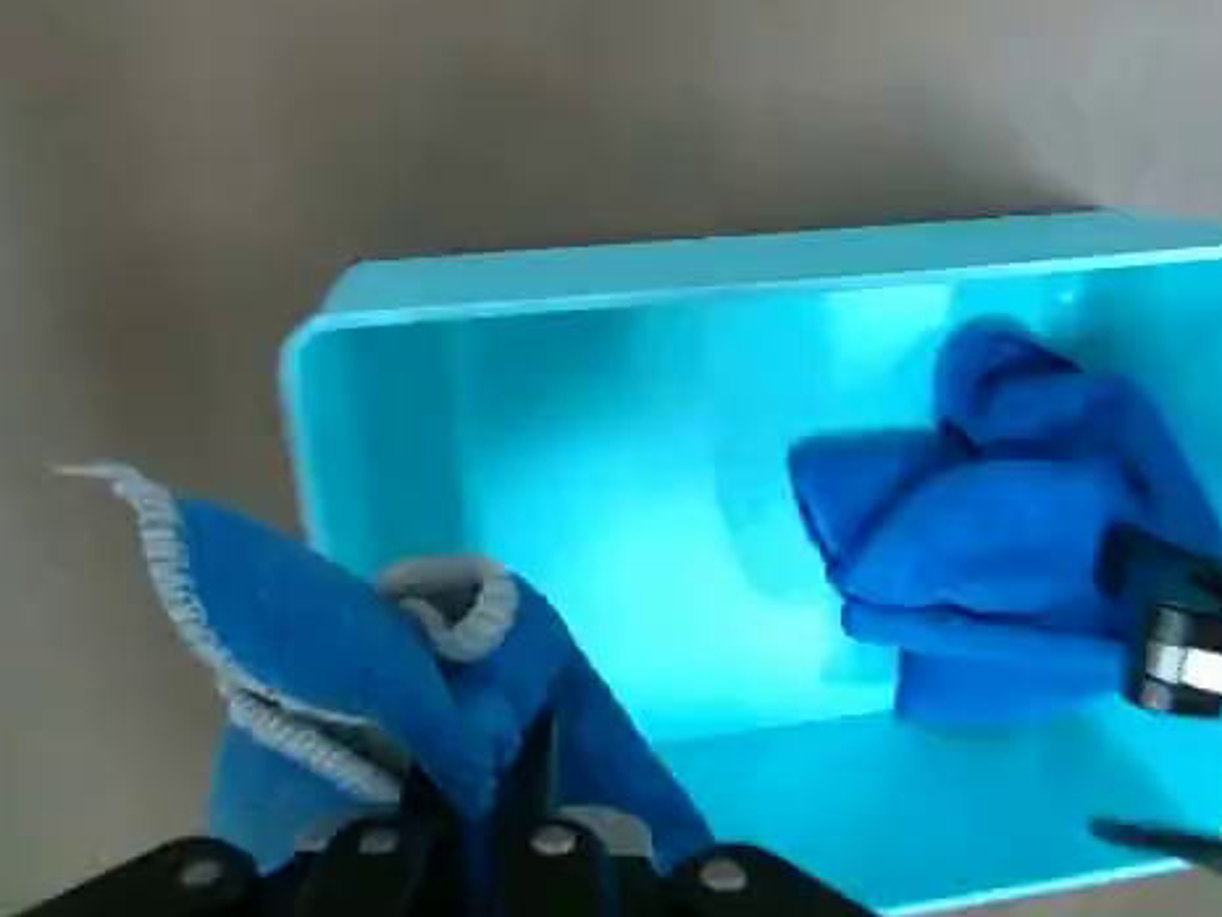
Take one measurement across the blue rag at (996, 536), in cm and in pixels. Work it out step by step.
Physical size ~ 13.2 cm
Endpoints: (847, 633), (1165, 427)
Size in pixels = sqrt((1165 - 847)**2 + (633 - 427)**2) = 379 px
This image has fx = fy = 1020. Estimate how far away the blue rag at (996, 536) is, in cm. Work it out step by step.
Depth = focal length * physical size / size in pixels = 1020 * 13.2 / 379 = 35.5 cm
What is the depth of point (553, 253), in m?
0.34
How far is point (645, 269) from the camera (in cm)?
30.0
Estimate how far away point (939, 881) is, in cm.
36.6
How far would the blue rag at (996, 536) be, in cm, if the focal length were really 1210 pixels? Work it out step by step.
Depth = focal length * physical size / size in pixels = 1210 * 13.2 / 379 = 42.1 cm
